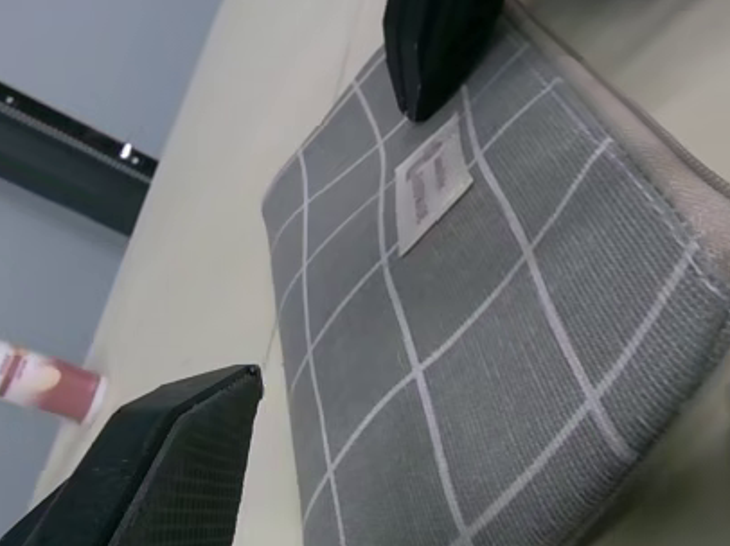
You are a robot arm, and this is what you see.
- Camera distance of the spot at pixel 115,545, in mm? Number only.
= 61
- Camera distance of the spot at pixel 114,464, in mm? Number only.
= 70
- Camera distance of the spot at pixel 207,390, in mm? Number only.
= 87
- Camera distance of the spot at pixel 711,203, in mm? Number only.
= 103
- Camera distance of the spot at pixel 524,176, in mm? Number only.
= 150
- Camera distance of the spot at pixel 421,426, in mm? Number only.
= 143
